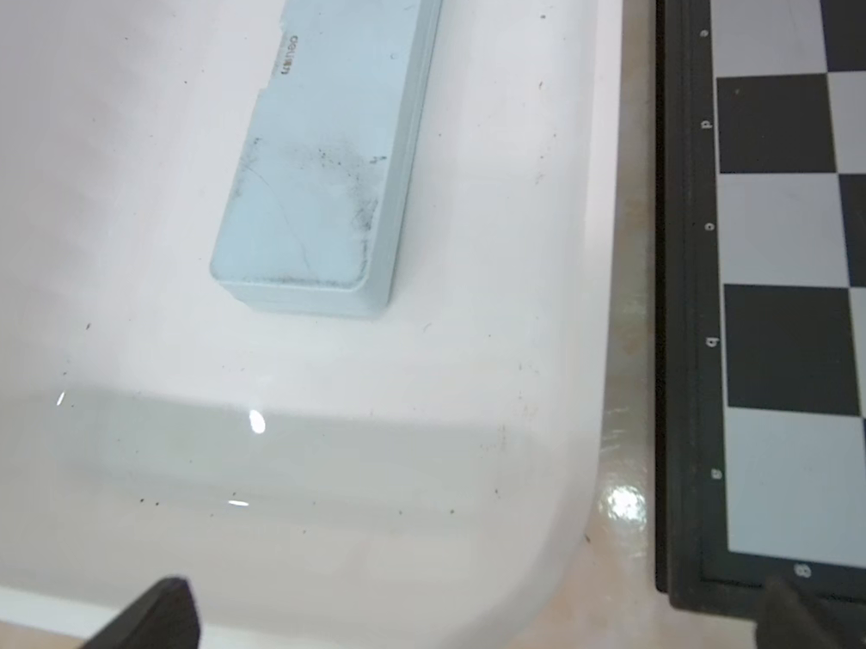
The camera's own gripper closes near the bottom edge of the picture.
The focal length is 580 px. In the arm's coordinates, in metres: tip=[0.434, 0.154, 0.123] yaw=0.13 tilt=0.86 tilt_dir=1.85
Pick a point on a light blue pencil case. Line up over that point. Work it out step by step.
Light blue pencil case: pixel (334, 101)
Where the gripper would land: (512, 603)
Gap right in the image ≈ -0.073 m
Gap up in the image ≈ 0.166 m
Image right, in the arm's axes = (cos(yaw), sin(yaw)) = (cos(0.13), sin(0.13)) = (0.992, 0.130)
Image up, in the arm's axes = (-sin(yaw), cos(yaw)) = (-0.130, 0.992)
Move = gap right * image right + gap up * image up = -0.073 * (0.992, 0.130) + 0.166 * (-0.130, 0.992) = (-0.094, 0.155) m
New position = tip + move = (0.434, 0.154) + (-0.094, 0.155) = (0.340, 0.309) m
Length of the move = sqrt((-0.094)^2 + 0.155^2) = 0.181 m
Lined up before moving (within 0.02 m)? 0.181 >= 0.02, so no
